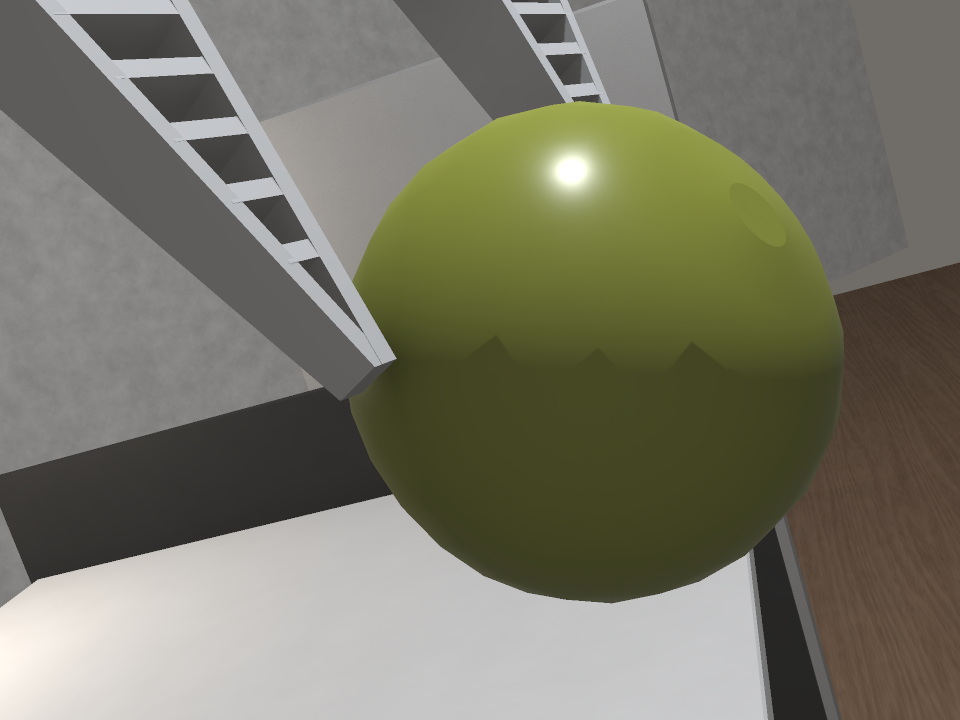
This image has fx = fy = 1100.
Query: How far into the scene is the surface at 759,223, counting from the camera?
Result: 16.0 centimeters
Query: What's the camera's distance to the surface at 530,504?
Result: 15.2 centimeters
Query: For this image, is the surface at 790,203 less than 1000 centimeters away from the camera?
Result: yes
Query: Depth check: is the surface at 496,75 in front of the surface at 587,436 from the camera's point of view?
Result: no
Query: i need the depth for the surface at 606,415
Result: 14.5 centimeters
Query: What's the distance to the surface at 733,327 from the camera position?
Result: 14.9 centimeters
